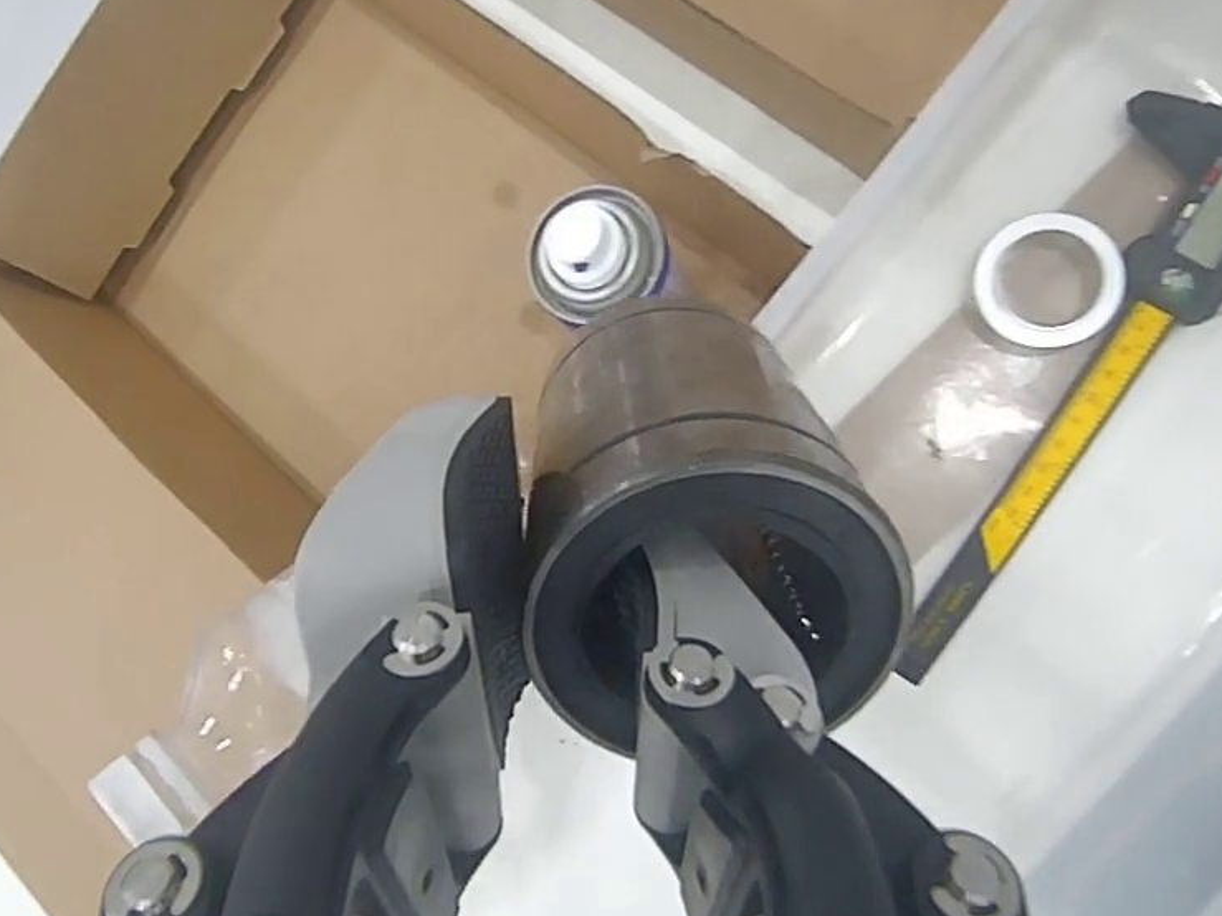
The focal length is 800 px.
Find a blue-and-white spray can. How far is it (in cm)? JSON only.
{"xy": [594, 242], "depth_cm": 22.4}
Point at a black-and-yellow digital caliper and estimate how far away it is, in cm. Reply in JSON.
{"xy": [1102, 399], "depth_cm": 27.7}
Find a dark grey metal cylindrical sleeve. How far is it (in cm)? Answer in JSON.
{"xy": [698, 486], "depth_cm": 11.0}
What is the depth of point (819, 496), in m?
0.111
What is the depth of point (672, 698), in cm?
8.9
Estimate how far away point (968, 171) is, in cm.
29.8
